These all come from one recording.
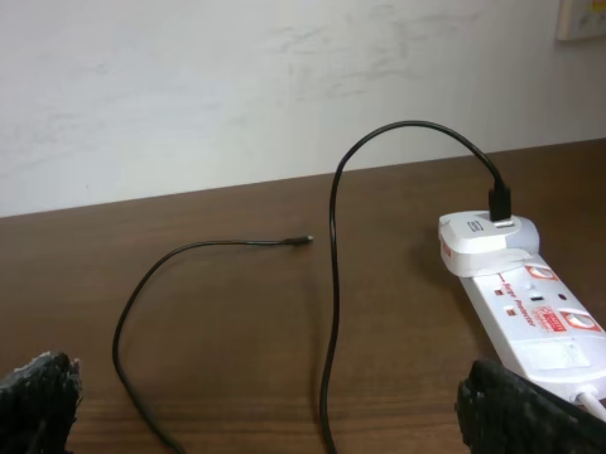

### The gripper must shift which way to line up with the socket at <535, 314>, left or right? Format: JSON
{"estimate": "right"}

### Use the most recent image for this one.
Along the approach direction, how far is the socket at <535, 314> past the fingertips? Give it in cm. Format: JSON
{"estimate_cm": 16.3}

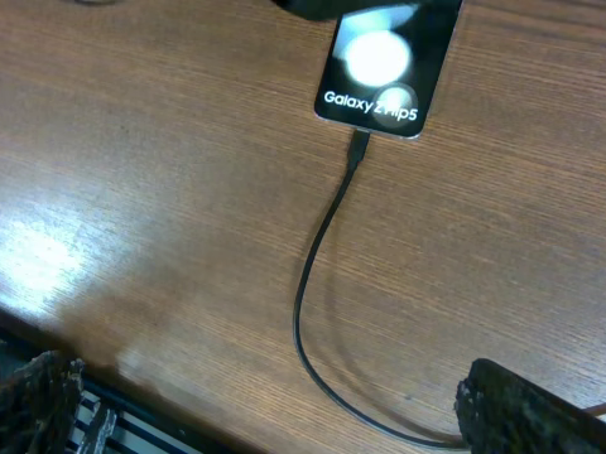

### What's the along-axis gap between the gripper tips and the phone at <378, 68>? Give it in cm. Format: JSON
{"estimate_cm": 20.4}

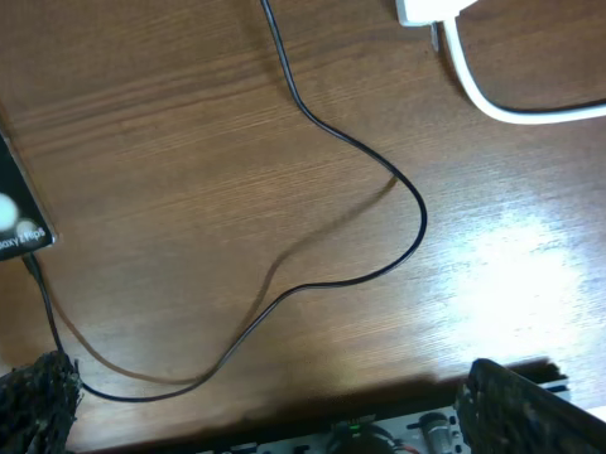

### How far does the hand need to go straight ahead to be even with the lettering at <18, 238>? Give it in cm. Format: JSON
{"estimate_cm": 25.7}

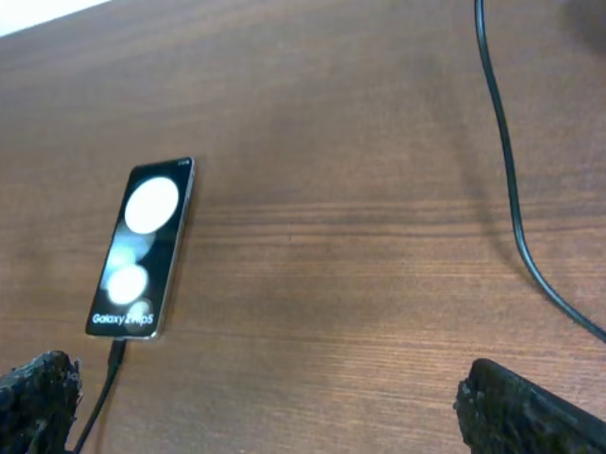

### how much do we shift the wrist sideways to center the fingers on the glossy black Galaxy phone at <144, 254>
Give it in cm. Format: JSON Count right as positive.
{"right_cm": -10.9}

